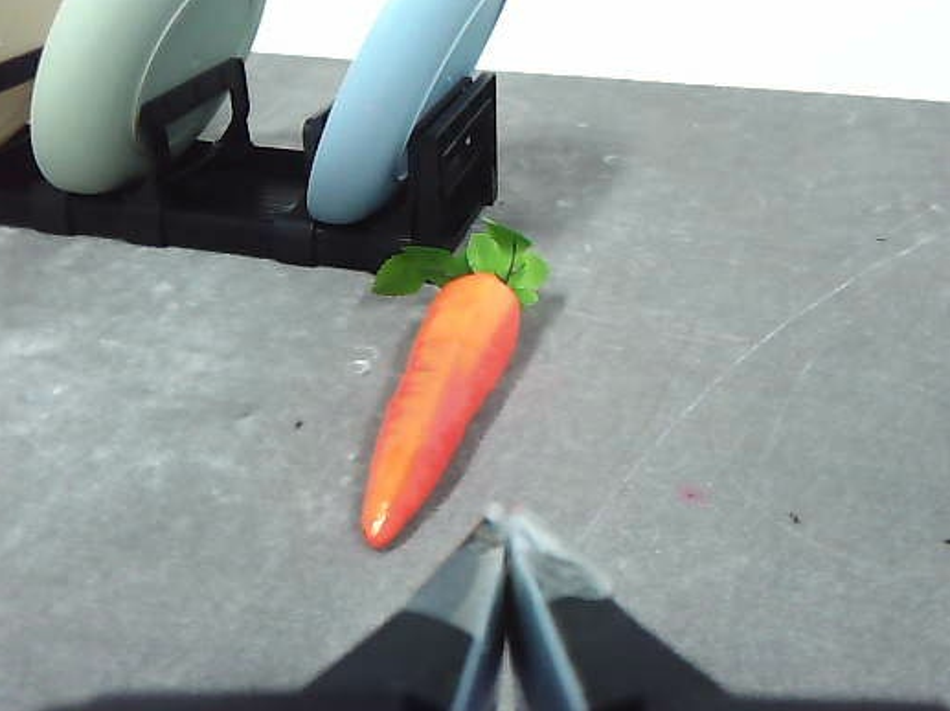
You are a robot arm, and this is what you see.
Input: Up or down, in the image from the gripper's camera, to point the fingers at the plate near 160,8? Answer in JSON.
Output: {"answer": "up"}
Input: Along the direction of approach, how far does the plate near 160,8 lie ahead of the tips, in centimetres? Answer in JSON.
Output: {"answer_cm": 31.1}
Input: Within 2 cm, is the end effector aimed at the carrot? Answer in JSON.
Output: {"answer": false}
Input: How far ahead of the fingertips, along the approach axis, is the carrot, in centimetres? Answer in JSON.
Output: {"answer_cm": 19.8}
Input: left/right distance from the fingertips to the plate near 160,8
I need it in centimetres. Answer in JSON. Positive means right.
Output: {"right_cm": -16.2}
